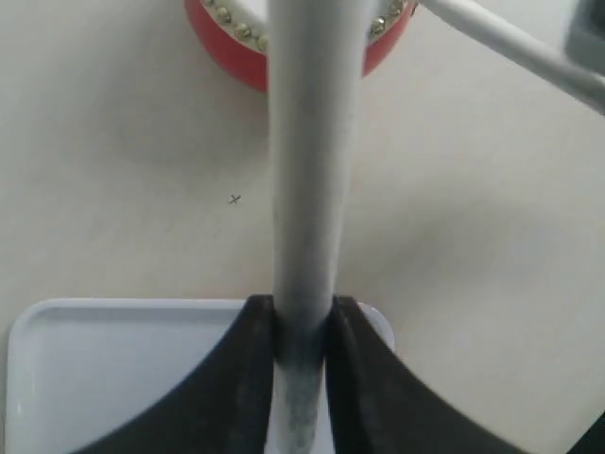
the point at 151,419-to-point at 353,248 depth gap (inches) = 11
the point at 45,319 z-depth (inches) = 12
depth reading for the point at 43,341 (inches) = 12
